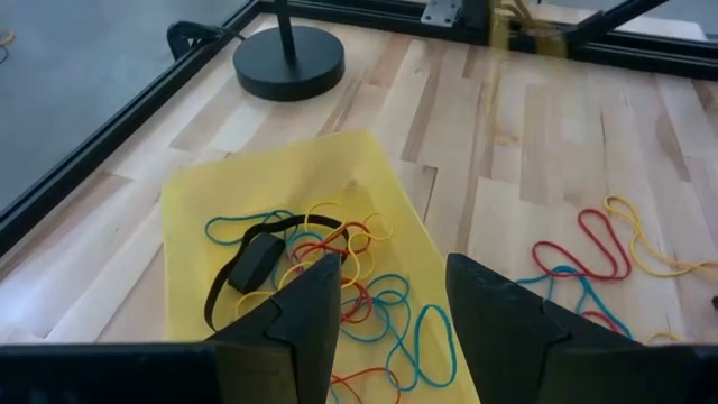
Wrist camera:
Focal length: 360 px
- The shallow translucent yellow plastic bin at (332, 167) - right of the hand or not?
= No.
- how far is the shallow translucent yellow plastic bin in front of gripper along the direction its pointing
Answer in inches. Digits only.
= 10.1
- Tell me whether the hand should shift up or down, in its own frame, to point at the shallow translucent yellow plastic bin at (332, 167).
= down
